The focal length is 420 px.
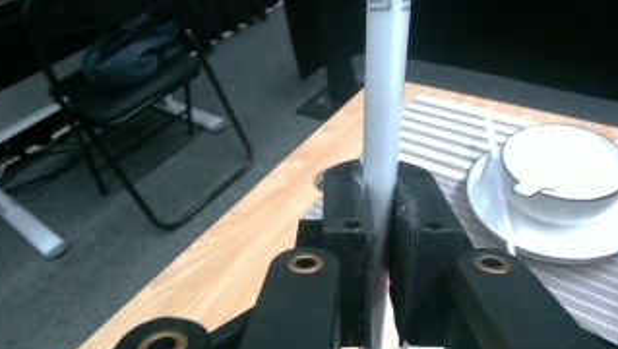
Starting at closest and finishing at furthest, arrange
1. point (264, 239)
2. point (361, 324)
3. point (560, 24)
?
point (361, 324) < point (264, 239) < point (560, 24)

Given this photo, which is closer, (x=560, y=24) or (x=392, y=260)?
(x=392, y=260)

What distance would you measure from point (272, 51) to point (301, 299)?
2317 millimetres

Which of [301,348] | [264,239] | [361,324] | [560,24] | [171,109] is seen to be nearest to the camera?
[301,348]

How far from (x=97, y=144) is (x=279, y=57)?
120.7 centimetres

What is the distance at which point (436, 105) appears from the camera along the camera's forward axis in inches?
24.47

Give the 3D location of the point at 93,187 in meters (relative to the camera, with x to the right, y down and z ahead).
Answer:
(-0.822, 0.049, 1.662)

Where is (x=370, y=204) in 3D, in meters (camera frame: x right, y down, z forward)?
(0.014, 0.007, 0.094)

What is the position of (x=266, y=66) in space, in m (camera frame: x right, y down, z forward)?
(-0.211, -0.541, 2.156)

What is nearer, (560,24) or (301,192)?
(301,192)

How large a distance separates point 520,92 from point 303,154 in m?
1.239

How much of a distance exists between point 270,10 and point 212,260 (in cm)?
250.5

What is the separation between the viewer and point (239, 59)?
2.277 metres

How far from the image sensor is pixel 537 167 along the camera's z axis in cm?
40.9

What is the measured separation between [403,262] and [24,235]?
1.716 meters

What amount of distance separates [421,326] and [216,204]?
1.418 m

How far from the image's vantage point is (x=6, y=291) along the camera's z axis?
1343mm

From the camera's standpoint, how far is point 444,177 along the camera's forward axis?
50.8 centimetres

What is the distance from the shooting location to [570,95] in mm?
1437

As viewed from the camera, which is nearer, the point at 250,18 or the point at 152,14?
the point at 152,14

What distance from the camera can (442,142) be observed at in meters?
0.556

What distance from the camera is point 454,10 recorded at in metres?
1.504

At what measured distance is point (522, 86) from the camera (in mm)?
1531
